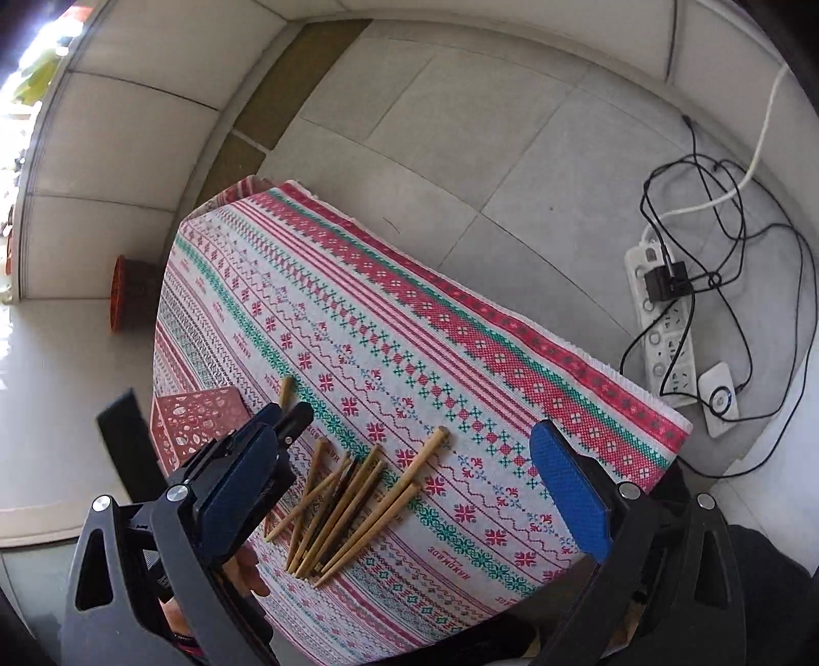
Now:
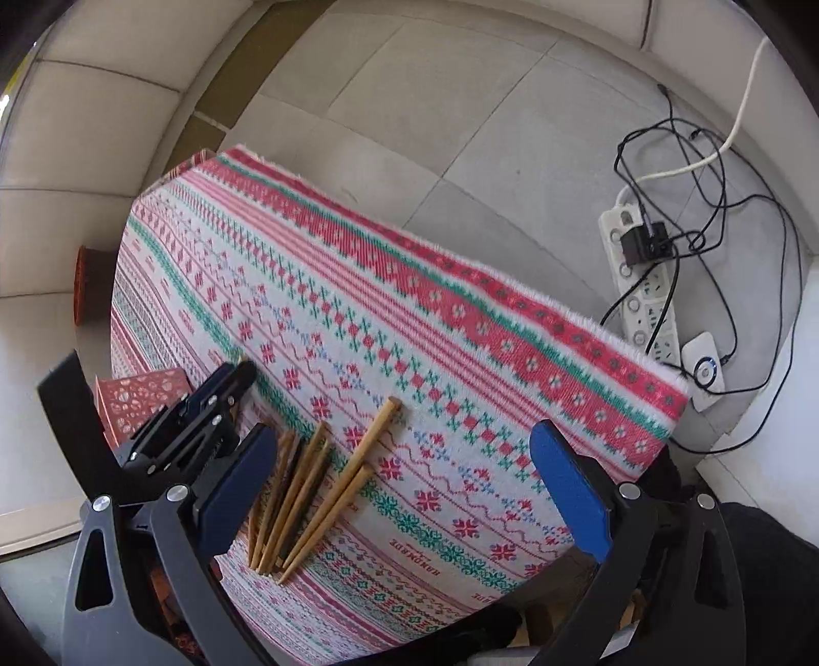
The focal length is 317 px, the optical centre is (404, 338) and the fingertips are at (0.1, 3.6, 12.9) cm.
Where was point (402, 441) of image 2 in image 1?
[447, 463]
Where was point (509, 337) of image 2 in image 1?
[540, 380]
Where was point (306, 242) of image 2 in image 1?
[367, 288]
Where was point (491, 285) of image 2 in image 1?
[527, 333]
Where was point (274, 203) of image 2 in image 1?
[333, 246]
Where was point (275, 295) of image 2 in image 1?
[337, 333]
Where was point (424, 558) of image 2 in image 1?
[456, 563]
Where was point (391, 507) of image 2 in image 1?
[432, 519]
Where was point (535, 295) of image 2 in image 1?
[563, 344]
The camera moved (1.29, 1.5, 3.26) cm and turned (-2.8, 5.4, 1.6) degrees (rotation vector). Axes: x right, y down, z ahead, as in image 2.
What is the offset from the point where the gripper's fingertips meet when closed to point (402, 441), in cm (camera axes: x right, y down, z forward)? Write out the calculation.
Match in image 1: (447, 463)
Lens distortion: too large to triangulate
Depth by eye ≈ 17.1 cm
Right of the camera ≈ -0.1 cm
Down from the camera ≈ 5.8 cm
From the fingertips = (right, down, depth) - fingertips = (-0.1, 5.8, 17.1) - (0.1, 3.6, 12.9) = (-0.2, 2.2, 4.2) cm
Would closing now pinch that exact spot? no
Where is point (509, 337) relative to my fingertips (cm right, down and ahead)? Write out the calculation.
Match in image 1: (540, 380)
Lens distortion: too large to triangulate
Depth by eye ≈ 15.0 cm
Right of the camera ≈ 5.2 cm
Down from the camera ≈ -0.1 cm
From the fingertips = (right, down, depth) - fingertips = (5.2, -0.1, 15.0) - (0.1, 3.6, 12.9) = (5.1, -3.7, 2.1) cm
Would closing now pinch that exact spot? no
